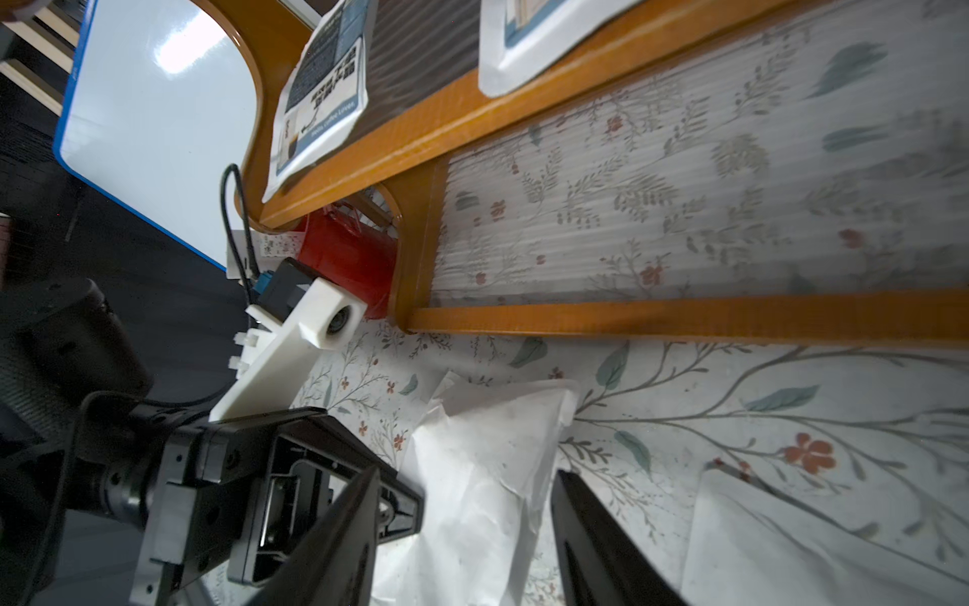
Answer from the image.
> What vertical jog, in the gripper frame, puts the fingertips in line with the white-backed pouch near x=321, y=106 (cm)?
Shift 9.2 cm up.
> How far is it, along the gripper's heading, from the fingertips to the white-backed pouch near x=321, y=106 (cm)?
Roughly 13.6 cm.
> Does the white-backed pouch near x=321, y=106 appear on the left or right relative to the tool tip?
For the white-backed pouch near x=321, y=106, it's left.
